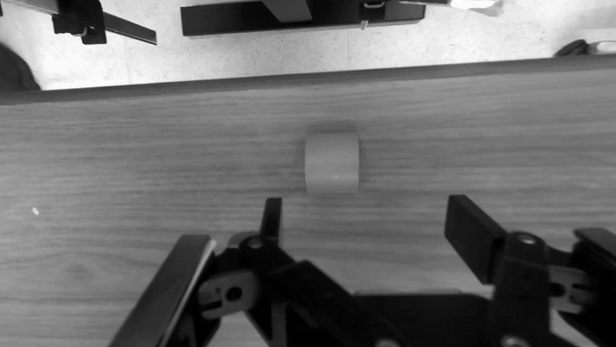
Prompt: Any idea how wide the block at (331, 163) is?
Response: 30 mm or so.

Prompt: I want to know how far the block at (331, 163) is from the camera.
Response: About 191 mm from the camera.

